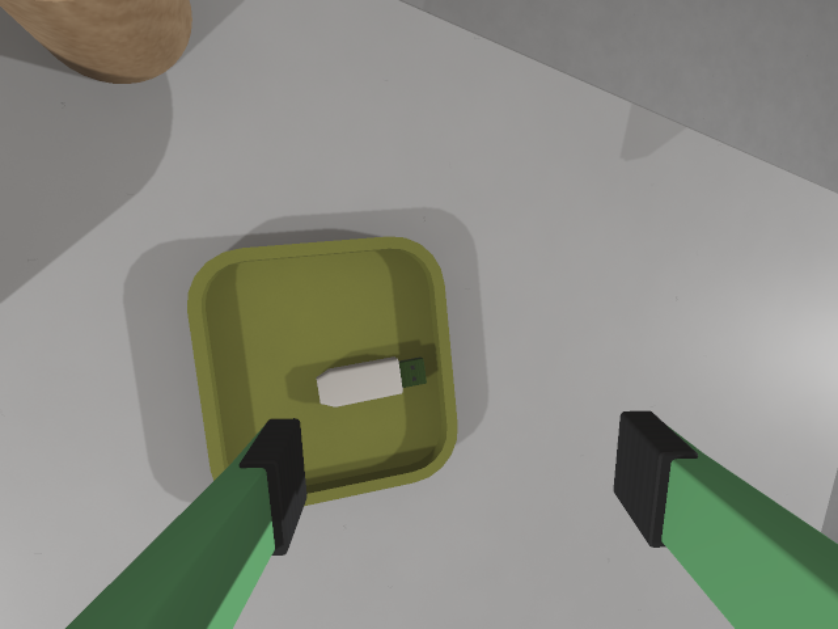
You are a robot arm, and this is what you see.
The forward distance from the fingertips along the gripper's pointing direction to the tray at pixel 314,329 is 0.090 m.
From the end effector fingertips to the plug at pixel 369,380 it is 0.091 m.
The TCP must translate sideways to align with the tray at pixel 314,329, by 0.057 m left.
